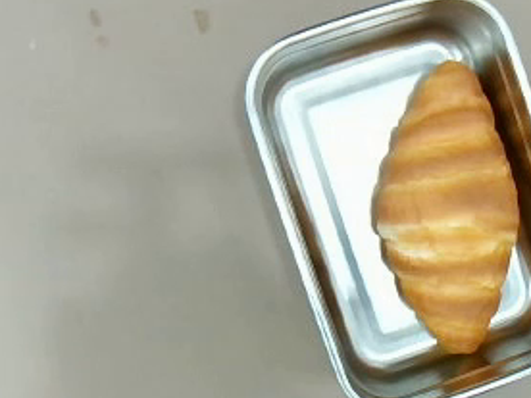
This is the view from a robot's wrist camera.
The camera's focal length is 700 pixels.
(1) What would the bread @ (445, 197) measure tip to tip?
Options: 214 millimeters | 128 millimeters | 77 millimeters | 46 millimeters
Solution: 128 millimeters
